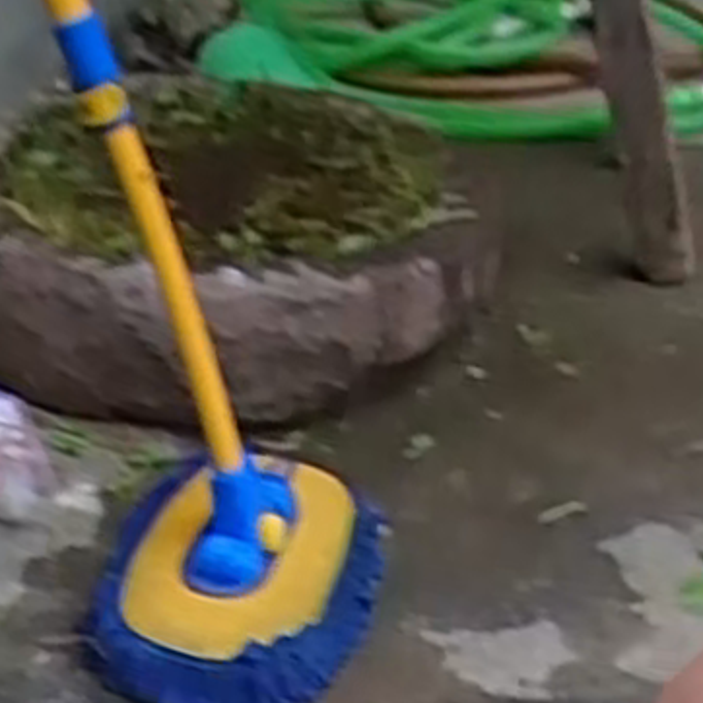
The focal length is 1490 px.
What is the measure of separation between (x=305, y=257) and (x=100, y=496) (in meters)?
0.259

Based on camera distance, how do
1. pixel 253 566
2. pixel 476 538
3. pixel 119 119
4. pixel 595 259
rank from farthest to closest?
pixel 595 259 > pixel 476 538 > pixel 253 566 > pixel 119 119

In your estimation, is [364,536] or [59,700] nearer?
[59,700]

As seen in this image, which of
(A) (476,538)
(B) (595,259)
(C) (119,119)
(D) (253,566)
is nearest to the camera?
(C) (119,119)

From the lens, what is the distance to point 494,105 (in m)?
1.901

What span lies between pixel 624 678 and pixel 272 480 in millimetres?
286

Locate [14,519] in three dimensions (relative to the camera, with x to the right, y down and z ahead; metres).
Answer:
(-0.253, 0.126, 1.100)

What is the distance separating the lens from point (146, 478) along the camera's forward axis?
1183 mm

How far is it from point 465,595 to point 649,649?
13.5 cm

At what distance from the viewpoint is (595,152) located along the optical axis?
70.50 inches

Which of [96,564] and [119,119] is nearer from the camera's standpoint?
[119,119]

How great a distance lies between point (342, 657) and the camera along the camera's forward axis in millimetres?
1014

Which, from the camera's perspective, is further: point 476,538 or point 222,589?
point 476,538

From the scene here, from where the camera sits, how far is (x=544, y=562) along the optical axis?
1.128 metres

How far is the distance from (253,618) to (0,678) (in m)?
0.175

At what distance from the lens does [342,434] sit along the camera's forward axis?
4.197ft

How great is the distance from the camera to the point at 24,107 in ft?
4.831

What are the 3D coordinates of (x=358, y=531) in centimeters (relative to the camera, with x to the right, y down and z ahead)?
(0.5, 13.6, 112.4)

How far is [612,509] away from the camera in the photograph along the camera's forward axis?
118.5 centimetres

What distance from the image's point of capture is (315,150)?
1446 mm

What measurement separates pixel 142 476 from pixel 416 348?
25.9 centimetres

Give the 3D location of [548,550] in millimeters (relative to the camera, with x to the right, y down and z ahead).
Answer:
(149, 151, 1139)

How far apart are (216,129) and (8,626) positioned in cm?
62.4
